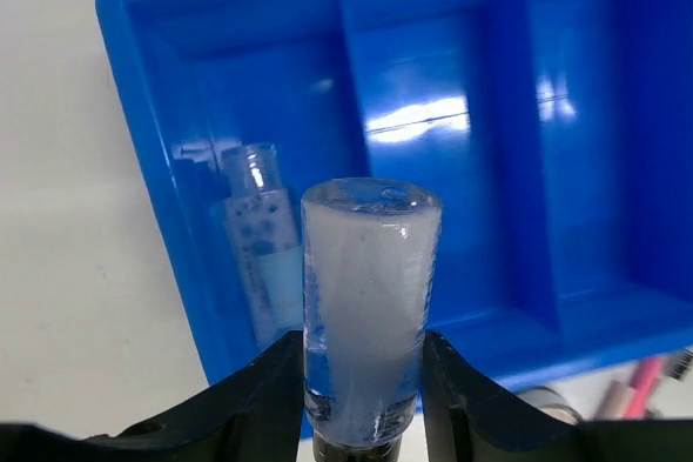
Tell me the distance from the viewpoint to the blue plastic tray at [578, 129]. (in centimeters)

26.8 centimetres

Give the horizontal offset in the image from the fingertips to the blue plastic tray. (in centimeters)

right: 12.3 centimetres

